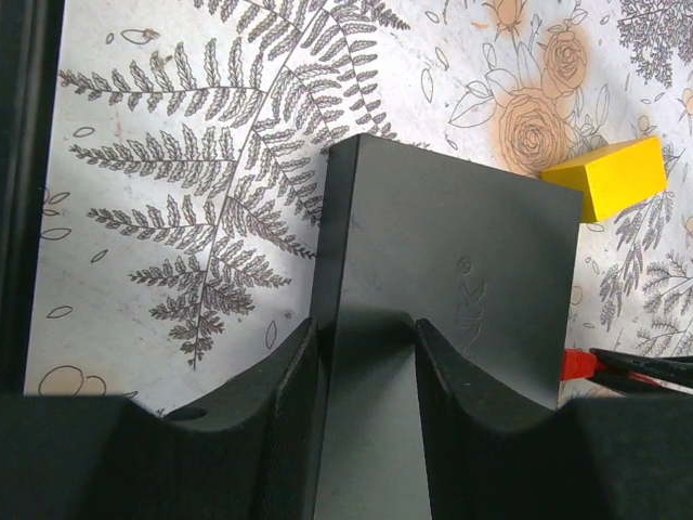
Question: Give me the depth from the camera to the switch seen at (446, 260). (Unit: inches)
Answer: approximately 5.9 in

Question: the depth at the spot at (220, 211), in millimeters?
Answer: approximately 149 mm

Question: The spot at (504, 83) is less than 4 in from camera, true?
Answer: no

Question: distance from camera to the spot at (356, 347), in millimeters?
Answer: approximately 139 mm

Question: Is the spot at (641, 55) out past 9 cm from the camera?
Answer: yes

